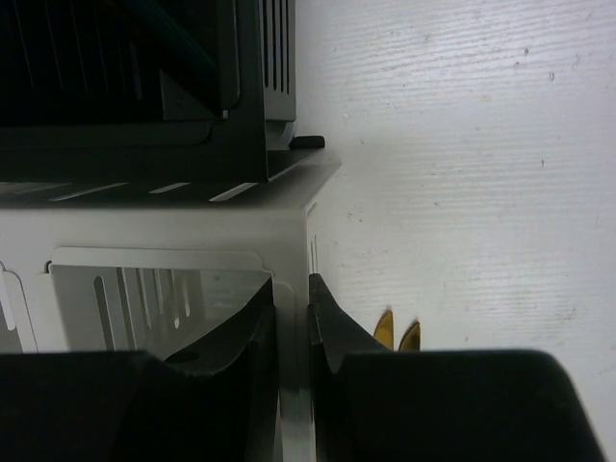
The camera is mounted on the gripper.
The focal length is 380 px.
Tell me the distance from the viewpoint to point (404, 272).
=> About 24 centimeters
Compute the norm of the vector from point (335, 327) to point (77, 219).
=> About 8 centimeters
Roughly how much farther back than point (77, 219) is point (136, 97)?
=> About 8 centimeters
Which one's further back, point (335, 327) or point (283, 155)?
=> Point (283, 155)
